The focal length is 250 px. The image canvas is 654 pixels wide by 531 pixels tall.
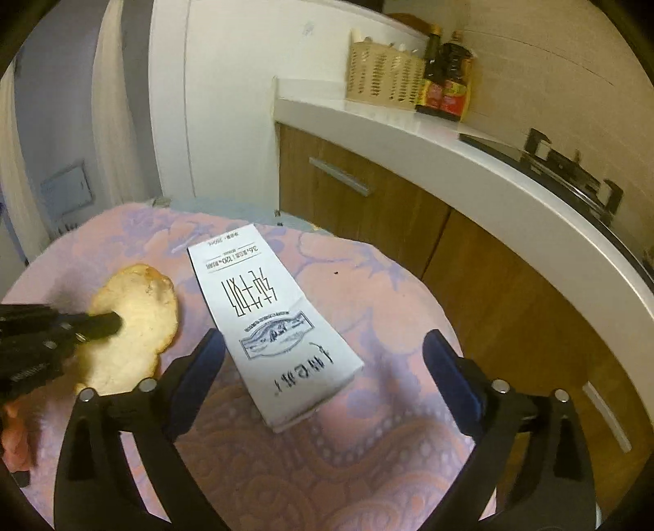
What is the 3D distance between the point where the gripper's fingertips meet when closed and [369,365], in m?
0.04

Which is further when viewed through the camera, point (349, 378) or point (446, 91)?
point (446, 91)

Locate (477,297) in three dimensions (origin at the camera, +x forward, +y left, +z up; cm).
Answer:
(22.9, -15.9, -3.3)

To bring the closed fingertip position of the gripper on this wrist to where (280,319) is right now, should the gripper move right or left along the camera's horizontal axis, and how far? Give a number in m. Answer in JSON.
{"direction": "left", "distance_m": 0.025}

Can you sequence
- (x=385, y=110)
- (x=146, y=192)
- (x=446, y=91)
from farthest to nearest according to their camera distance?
1. (x=146, y=192)
2. (x=446, y=91)
3. (x=385, y=110)

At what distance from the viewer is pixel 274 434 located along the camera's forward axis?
11.4cm

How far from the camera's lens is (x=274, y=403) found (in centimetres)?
9.7

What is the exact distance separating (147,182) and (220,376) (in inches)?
29.90

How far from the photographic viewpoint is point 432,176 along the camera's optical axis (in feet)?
0.72

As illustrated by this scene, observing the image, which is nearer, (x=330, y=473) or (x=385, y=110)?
(x=330, y=473)

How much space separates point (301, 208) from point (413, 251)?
0.911 ft

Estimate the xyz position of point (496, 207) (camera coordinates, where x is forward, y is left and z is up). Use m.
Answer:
(0.173, -0.143, 0.049)

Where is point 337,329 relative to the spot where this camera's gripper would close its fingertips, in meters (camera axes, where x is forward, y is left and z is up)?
(0.038, -0.007, -0.007)

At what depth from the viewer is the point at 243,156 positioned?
0.46m

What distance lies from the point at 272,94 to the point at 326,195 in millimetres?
242

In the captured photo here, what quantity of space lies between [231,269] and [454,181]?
0.20 meters

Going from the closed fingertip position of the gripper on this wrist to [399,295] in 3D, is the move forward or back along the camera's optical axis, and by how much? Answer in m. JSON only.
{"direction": "forward", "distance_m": 0.067}

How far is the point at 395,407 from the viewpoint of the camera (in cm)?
12.9

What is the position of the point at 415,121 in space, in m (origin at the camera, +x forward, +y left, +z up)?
(0.321, -0.136, 0.221)

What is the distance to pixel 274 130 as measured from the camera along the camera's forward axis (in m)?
0.46

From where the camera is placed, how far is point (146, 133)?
1.700 feet

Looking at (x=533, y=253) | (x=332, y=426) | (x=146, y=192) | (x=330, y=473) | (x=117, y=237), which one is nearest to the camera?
(x=330, y=473)

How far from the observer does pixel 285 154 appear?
471 mm

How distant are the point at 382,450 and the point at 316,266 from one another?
146mm

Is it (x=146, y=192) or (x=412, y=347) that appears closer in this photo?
(x=412, y=347)

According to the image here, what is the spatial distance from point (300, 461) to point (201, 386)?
70 mm

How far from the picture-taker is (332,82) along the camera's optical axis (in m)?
0.44
